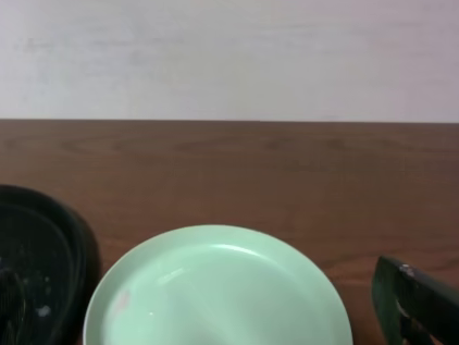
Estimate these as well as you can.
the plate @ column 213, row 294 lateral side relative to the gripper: Right.
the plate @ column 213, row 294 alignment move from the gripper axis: 0.022 m to the right; 0.154 m down.
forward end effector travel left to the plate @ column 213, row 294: 0.154 m.
